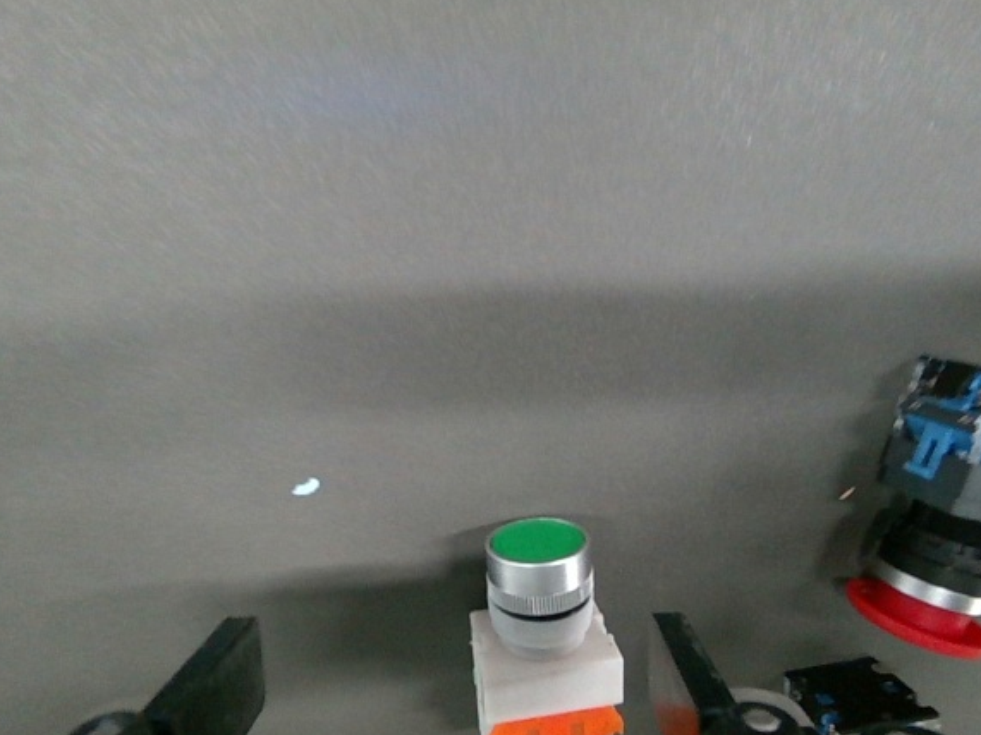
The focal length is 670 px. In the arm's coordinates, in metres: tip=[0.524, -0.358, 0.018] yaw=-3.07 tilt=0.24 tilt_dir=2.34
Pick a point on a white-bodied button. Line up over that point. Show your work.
White-bodied button: at (548, 648)
Spot straight below the gripper: (449, 605)
Gap right in the picture ≈ 0.022 m
Gap up in the picture ≈ 0.002 m
Picture right, in the arm's axes = (cos(yaw), sin(yaw)) = (cos(-3.07), sin(-3.07)) = (-0.997, -0.072)
Picture up, in the arm's axes = (-sin(yaw), cos(yaw)) = (0.072, -0.997)
Move = gap right × picture right + gap up × picture up = 0.022 × (-0.997, -0.072) + 0.002 × (0.072, -0.997) = (-0.022, -0.004) m
Goal = tip + move = (0.524, -0.358) + (-0.022, -0.004) = (0.502, -0.362) m
Distance to move = √((-0.022)² + (-0.004)²) = 0.022 m
Lined up already (within 0.02 m)? 0.022 ≥ 0.02, so no
